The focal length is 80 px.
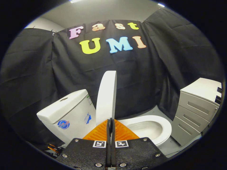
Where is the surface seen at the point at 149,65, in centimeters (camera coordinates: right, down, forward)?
(59.7, -37.6, 113.8)

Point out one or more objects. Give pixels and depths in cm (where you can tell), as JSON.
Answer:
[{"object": "lid", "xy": [106, 96]}, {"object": "tank", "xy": [65, 113], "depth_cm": 22.2}, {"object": "bowl", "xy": [150, 128], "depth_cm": 40.3}]

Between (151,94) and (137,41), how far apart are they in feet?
3.451

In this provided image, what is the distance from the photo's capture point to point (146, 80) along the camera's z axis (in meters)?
1.139

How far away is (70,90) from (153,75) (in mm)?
1290

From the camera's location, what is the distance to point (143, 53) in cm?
110.9

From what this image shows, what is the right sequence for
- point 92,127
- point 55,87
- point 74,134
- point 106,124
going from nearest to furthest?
point 106,124, point 74,134, point 92,127, point 55,87

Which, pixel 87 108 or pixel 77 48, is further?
pixel 77 48

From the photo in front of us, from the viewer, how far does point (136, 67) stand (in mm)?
1098

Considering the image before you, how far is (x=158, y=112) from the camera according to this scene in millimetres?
1011

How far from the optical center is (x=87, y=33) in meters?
0.970

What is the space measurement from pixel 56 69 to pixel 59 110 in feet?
3.278

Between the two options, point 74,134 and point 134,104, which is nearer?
point 74,134

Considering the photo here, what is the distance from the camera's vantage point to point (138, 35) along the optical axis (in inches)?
42.57

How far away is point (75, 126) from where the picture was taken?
245 mm

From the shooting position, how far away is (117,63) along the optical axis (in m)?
1.054

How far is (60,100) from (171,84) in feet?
4.184

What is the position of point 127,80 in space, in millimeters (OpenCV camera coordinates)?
(203, -64, 1085)
